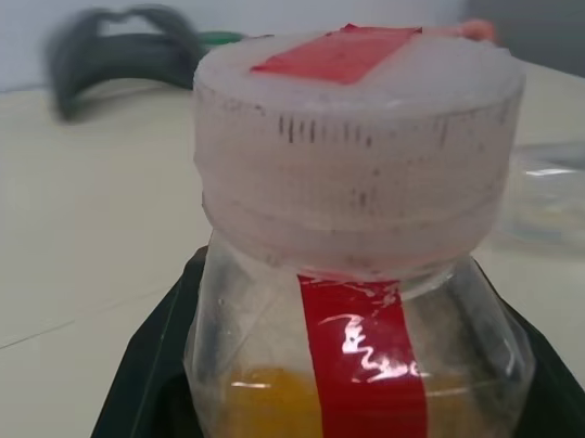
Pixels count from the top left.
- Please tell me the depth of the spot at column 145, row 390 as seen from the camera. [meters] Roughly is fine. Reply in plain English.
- Maybe 0.06 m.
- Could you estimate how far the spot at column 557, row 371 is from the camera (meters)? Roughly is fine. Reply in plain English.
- Roughly 0.07 m from the viewpoint.
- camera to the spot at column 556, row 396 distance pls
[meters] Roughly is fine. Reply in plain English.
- 0.06 m or so.
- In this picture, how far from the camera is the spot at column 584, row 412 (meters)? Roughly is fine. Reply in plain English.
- Looks like 0.06 m.
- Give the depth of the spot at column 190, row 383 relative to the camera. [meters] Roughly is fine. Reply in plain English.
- Its depth is about 0.06 m.
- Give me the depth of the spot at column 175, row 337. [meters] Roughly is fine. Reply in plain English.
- 0.06 m, roughly.
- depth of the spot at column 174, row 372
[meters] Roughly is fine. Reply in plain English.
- Looks like 0.06 m.
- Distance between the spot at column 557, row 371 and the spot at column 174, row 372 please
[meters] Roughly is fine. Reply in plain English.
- About 0.06 m apart.
